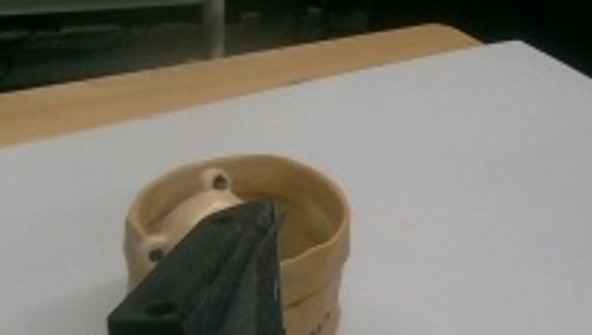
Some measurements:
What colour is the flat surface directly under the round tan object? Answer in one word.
White

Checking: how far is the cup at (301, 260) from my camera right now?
0.216 m

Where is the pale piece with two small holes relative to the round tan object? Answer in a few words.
inside it

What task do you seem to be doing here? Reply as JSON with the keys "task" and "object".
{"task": "reaching for or grasping", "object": "round tan container"}

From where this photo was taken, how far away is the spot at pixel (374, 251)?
0.337 m

